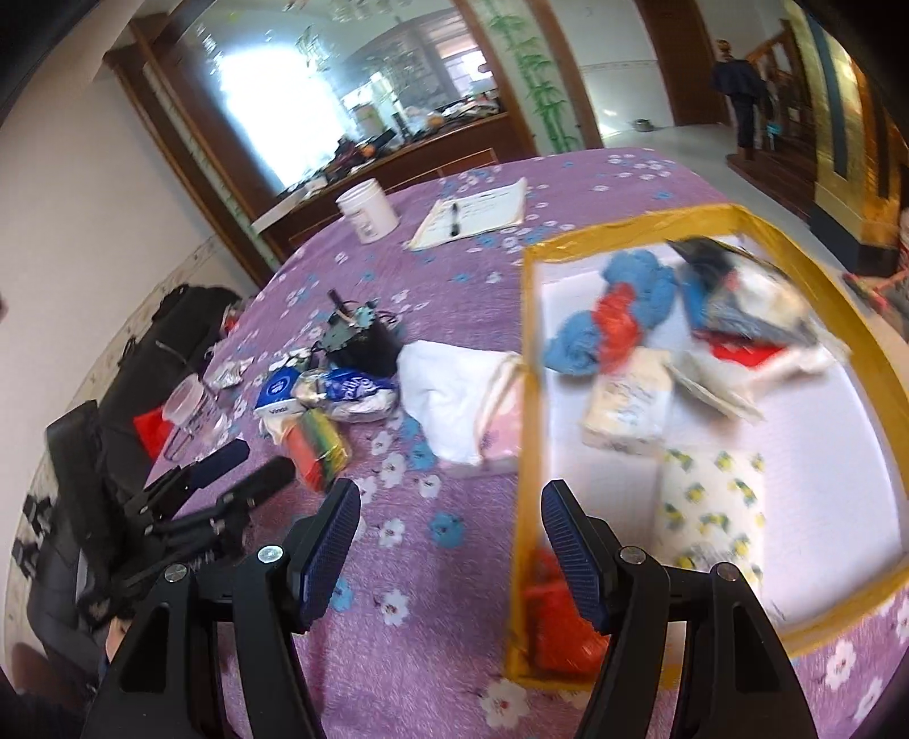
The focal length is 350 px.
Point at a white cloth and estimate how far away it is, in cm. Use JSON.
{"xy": [453, 388], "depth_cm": 20.4}
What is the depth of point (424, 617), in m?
0.162
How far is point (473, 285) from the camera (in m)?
0.360
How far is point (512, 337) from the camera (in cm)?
28.2
